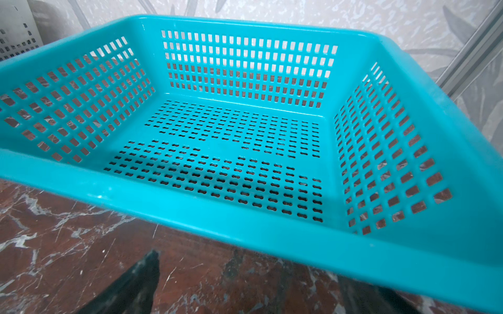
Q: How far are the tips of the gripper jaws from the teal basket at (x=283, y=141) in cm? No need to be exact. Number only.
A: 17
